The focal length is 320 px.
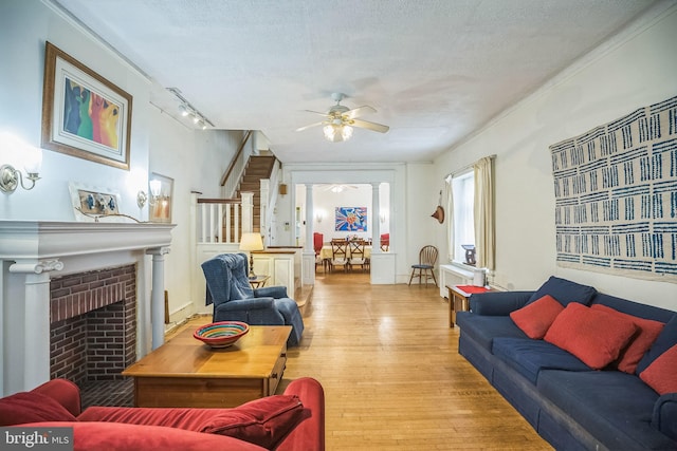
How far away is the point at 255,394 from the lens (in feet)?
6.81

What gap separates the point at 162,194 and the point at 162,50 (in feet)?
6.17

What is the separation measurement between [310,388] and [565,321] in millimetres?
2031

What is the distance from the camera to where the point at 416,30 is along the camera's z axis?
233cm

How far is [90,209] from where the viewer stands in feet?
7.77

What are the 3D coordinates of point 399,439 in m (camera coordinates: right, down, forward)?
(0.39, 1.38, 2.06)

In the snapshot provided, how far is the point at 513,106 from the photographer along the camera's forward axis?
3826 mm

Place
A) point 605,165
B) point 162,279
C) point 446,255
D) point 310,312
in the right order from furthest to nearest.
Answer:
point 446,255, point 310,312, point 162,279, point 605,165

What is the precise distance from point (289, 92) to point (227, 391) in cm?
283

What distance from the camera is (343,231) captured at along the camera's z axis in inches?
446

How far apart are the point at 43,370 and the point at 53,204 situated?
1.02 meters

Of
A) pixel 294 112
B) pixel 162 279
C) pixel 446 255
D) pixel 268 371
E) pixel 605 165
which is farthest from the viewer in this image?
pixel 446 255

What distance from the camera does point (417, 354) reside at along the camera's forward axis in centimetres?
340

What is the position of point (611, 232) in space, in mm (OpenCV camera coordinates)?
(2122, 57, 2498)

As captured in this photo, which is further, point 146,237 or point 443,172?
point 443,172

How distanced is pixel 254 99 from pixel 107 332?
108 inches

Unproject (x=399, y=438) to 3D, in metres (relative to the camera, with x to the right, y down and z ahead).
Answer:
(0.39, 1.38, 2.08)

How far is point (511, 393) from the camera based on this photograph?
239 cm

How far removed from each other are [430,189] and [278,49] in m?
5.38

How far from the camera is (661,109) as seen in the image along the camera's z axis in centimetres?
211

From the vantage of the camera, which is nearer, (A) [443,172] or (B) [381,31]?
(B) [381,31]

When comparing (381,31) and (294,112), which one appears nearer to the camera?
(381,31)

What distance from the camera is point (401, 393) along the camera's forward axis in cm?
262
